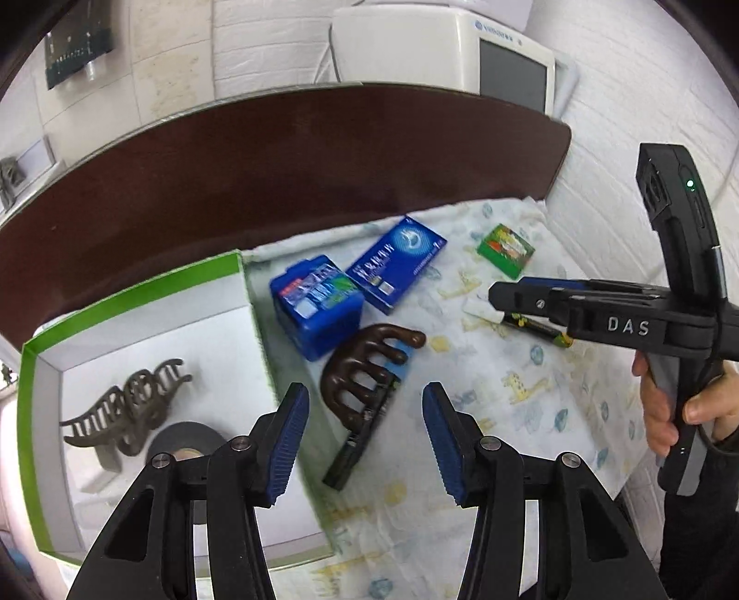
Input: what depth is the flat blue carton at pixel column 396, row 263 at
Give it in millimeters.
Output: 266 millimeters
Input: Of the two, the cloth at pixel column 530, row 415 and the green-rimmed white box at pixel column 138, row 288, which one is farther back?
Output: The cloth
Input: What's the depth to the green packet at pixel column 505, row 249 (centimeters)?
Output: 30.2 centimeters
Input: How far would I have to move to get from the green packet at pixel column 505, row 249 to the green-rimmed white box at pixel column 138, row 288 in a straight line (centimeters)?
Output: 37.2 centimeters
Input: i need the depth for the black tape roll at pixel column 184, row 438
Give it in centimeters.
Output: 15.8 centimeters
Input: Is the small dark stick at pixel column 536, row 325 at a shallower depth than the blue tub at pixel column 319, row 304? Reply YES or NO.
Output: NO
